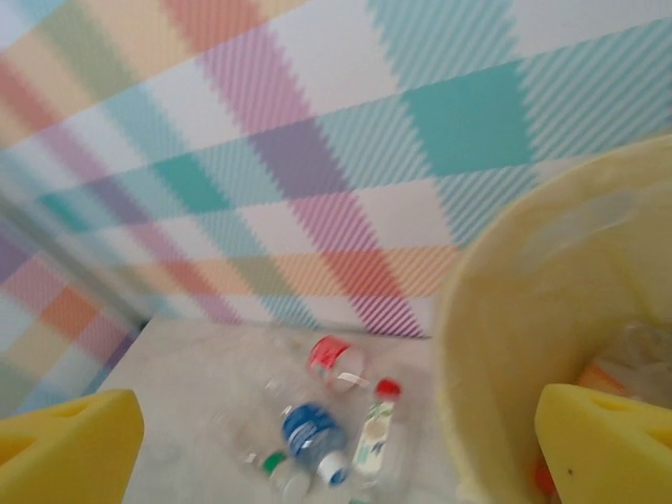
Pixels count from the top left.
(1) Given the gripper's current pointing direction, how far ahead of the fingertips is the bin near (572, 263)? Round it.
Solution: about 0.18 metres
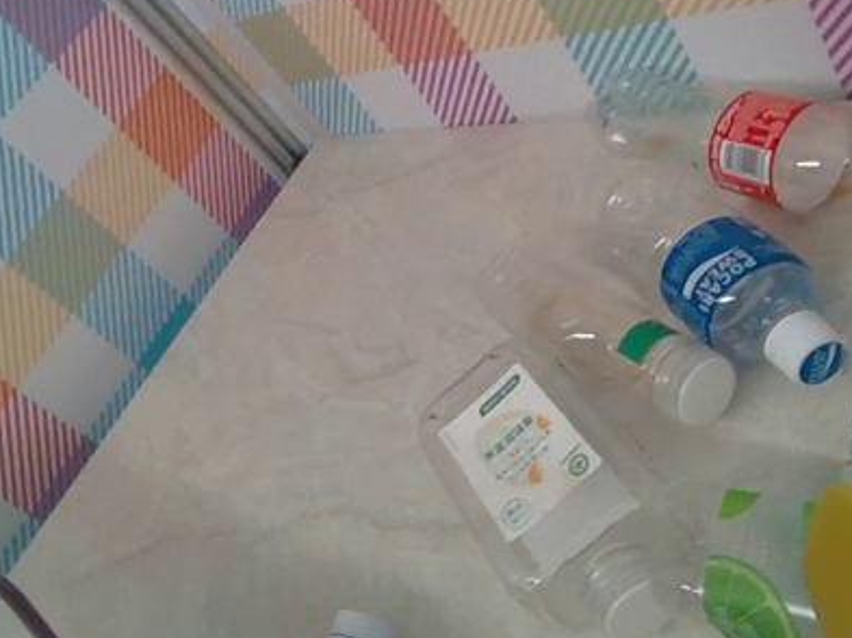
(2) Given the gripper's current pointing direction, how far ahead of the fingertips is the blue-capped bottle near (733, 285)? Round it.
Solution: about 0.29 metres
